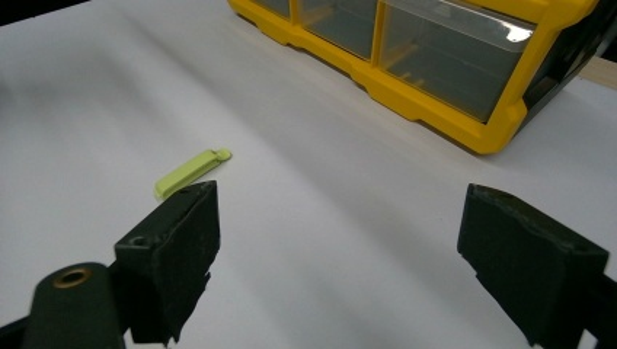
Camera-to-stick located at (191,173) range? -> 25.5 cm
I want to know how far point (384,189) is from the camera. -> 24.4 cm
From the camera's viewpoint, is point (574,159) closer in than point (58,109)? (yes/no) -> yes
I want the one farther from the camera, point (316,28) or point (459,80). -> point (316,28)
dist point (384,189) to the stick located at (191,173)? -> 15.4 cm
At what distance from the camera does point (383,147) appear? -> 27.2 cm
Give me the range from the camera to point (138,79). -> 36.2 cm
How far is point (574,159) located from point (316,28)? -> 26.8 cm
